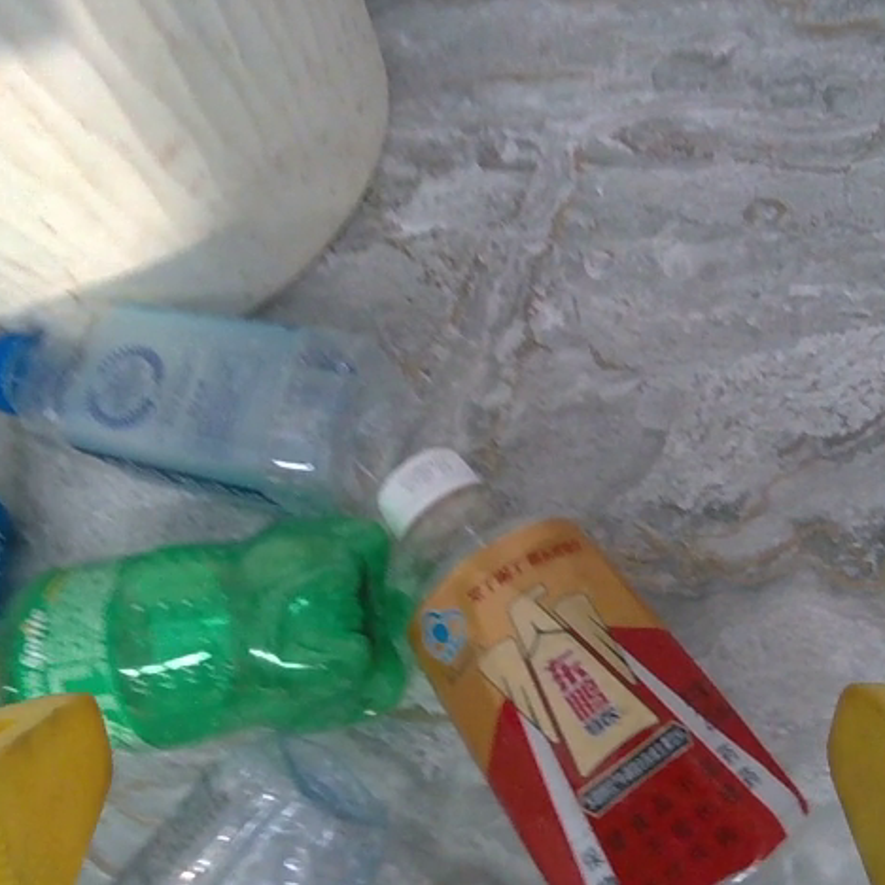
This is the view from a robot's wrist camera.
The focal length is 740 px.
Question: After a quarter turn to the left, which edge would the orange bottle @ column 634, row 785 be closer to, the bottom or top?
Answer: Top.

Question: If the gripper moves right in the camera's view, relative to the green bottle @ column 273, row 630 is it heading away from it or toward it?
Answer: Away from it.

Question: Is a right pan the correct fix for the green bottle @ column 273, row 630 being off-centre?
Answer: No.

